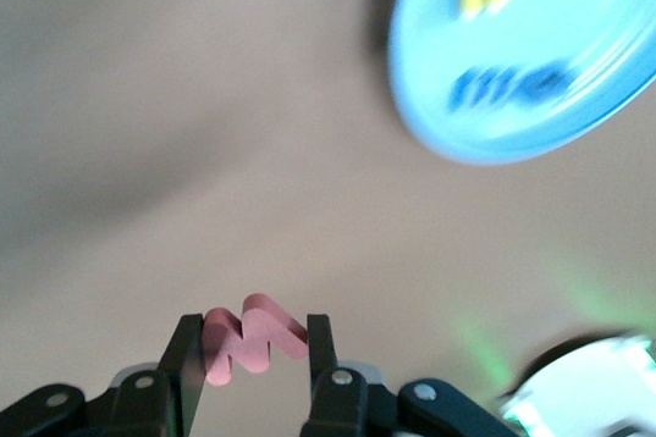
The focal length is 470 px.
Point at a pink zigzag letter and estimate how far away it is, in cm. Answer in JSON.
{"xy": [252, 338], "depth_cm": 14.4}
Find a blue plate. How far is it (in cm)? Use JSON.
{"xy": [539, 16], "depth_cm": 26.5}
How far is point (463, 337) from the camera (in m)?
0.482
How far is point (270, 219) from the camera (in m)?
0.311
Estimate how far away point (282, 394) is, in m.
0.459
